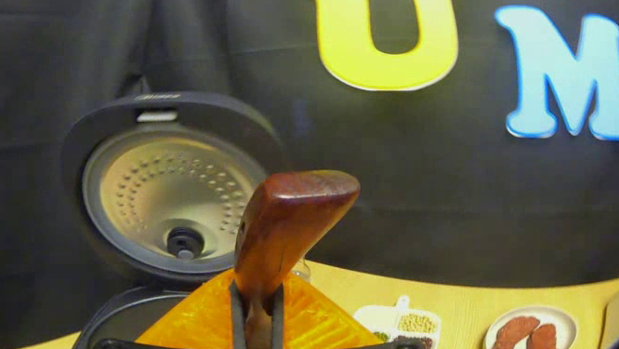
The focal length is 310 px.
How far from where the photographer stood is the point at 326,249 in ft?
2.32

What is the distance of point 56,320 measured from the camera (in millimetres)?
508

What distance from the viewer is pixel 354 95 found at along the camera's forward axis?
604 millimetres

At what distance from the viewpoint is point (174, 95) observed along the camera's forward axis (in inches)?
7.63

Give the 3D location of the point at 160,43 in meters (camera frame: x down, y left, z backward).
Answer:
(-0.427, 0.421, -0.710)

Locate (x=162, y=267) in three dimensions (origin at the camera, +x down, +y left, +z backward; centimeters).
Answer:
(12.1, 15.5, -28.7)

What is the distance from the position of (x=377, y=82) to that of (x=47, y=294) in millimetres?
1008

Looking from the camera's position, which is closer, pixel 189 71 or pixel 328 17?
pixel 328 17

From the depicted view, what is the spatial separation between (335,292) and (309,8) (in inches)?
27.30

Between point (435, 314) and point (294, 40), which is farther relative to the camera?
point (294, 40)

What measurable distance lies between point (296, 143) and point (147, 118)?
489 millimetres

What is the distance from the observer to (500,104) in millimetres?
517

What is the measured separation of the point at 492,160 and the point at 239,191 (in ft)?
1.77

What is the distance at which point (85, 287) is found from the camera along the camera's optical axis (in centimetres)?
61.1

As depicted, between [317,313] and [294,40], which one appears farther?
[294,40]

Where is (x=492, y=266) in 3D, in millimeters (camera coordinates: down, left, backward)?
(256, -442, -586)

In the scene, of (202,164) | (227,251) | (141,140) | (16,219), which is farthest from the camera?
(16,219)

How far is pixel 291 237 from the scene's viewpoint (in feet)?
0.29

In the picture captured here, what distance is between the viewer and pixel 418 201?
0.62 metres

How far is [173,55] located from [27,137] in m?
0.47

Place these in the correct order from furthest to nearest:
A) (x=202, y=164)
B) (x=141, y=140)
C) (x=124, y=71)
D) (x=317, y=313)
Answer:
(x=124, y=71) > (x=202, y=164) > (x=141, y=140) > (x=317, y=313)

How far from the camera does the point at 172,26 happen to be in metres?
0.69

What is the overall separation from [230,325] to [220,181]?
0.542 ft
